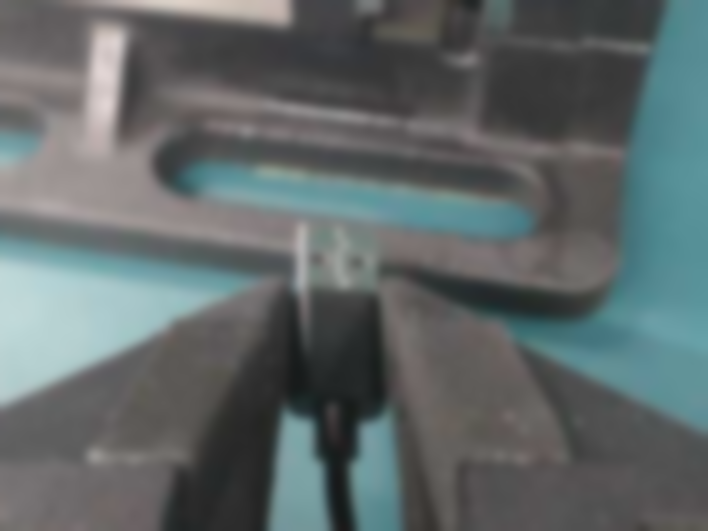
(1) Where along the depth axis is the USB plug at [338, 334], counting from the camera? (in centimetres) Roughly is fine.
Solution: 16
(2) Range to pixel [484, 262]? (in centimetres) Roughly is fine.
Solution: 21
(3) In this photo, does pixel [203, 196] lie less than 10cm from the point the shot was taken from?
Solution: no
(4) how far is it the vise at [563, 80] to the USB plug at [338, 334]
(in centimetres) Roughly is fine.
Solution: 8
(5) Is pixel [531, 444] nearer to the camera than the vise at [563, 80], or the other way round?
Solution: pixel [531, 444]
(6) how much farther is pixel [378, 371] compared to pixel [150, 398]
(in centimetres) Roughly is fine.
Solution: 6
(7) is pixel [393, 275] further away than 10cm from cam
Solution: yes
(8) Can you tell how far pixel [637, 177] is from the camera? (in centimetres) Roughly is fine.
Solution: 23
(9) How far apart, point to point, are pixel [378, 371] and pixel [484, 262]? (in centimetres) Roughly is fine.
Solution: 5
